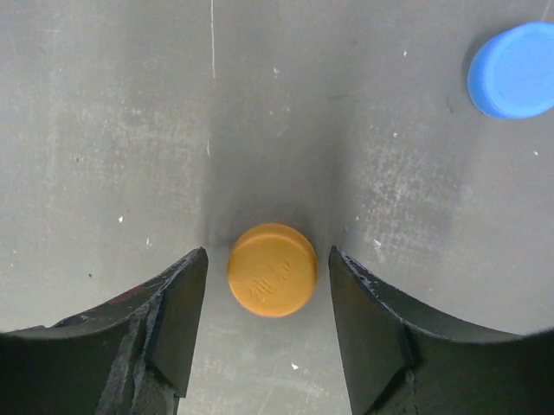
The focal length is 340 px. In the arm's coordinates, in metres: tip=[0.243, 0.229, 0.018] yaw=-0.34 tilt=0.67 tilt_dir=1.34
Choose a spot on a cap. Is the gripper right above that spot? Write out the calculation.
Cap: pixel (272, 268)
Spot straight below the gripper: (268, 256)
Gap right in the picture ~ 0.003 m
Gap up in the picture ~ -0.003 m
Picture right, in the arm's axes = (cos(yaw), sin(yaw)) = (cos(-0.34), sin(-0.34)) = (0.943, -0.333)
Picture up, in the arm's axes = (-sin(yaw), cos(yaw)) = (0.333, 0.943)
Move = gap right * picture right + gap up * picture up = 0.003 * (0.943, -0.333) + (-0.003) * (0.333, 0.943) = (0.002, -0.004) m
Target = tip + move = (0.243, 0.229) + (0.002, -0.004) = (0.245, 0.225) m
Distance to move = sqrt(0.002**2 + (-0.004)**2) = 0.004 m
Lined up (within 0.02 m)? 0.004 < 0.02, so yes
